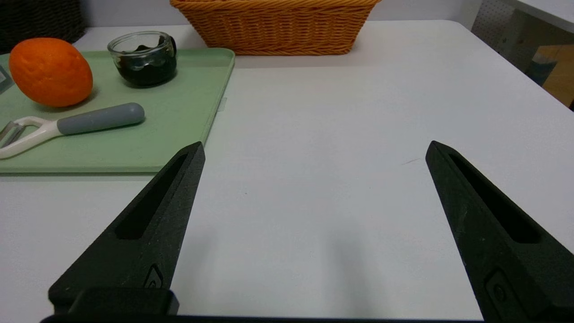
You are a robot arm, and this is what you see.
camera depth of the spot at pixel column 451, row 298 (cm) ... 17.8
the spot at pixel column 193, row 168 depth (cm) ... 10.5
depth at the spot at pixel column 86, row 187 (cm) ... 25.7
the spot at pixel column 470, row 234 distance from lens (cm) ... 8.7
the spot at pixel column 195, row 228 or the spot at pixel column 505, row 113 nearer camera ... spot at pixel column 195, row 228
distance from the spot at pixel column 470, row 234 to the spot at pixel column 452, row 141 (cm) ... 23.3
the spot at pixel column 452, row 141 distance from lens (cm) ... 28.9
